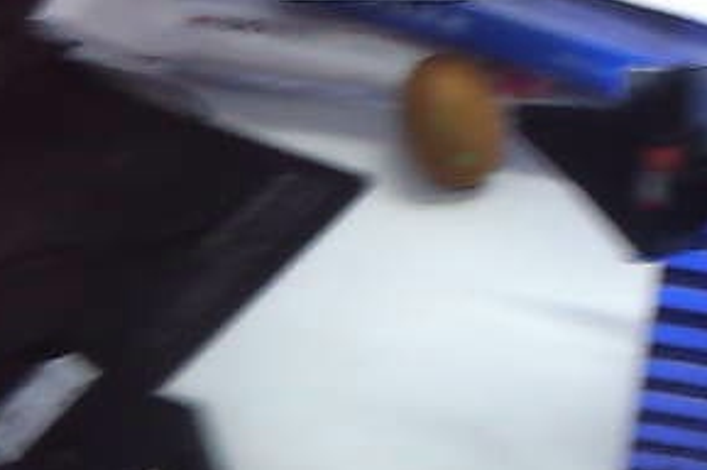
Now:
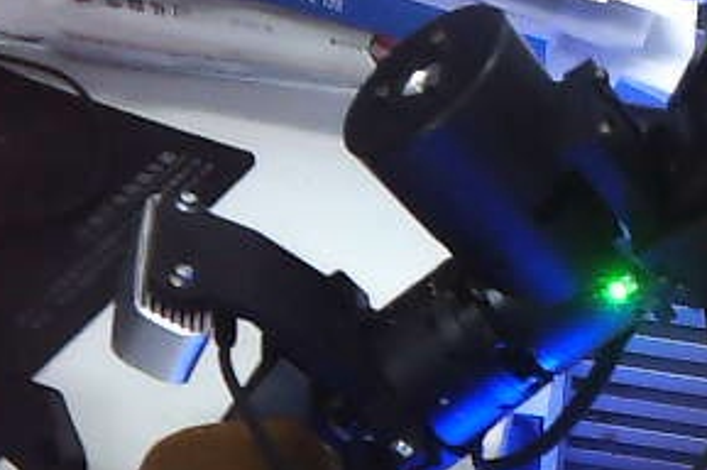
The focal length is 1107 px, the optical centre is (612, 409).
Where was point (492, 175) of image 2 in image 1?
moved
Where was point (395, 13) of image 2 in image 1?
[514, 38]
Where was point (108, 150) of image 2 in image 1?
[232, 169]
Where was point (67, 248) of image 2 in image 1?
[191, 265]
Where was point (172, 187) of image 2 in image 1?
[296, 205]
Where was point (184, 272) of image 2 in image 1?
moved
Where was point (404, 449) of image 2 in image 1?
moved
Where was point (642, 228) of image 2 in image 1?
moved
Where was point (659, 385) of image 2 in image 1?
out of view
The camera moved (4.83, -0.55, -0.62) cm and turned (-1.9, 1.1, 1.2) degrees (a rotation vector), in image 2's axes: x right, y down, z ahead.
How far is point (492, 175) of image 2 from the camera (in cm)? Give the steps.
Match in image 1: it moved, so can't triangulate
Depth ≈ 31.8 cm
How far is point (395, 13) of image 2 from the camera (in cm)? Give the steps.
Match in image 1: (514, 38)
Lens distortion: small
Corrected for the turn = (514, 38) rotated by (1.9, -1.1, -1.2) degrees = (483, -2)
Parallax in x = 483 − 395 = 88 px
Pixels from centre = 483 − 612 = -129 px
Depth = (focal length × move right − pixels from centre × move ahead) / parallax = (1107 × 4.83 − (-129) × (-0.62)) / 88 = (5346.81 − 79.98) / 88 = 5266.83 / 88 = 59.9 cm
